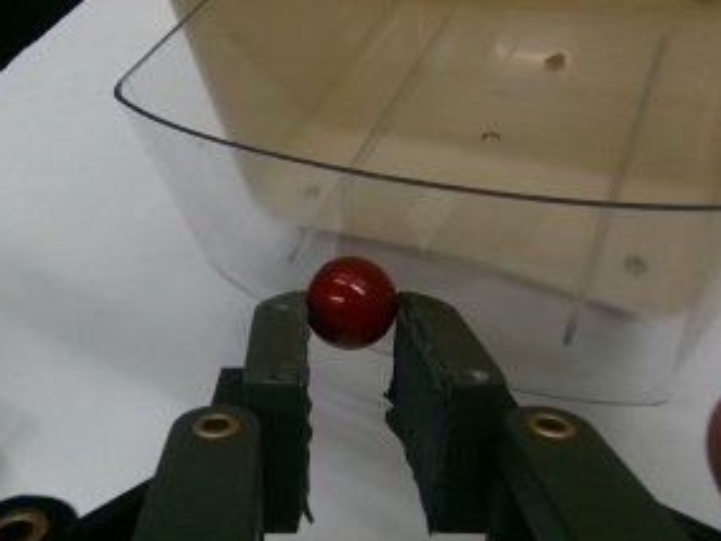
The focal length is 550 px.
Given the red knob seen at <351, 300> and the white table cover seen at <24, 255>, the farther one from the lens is the white table cover.
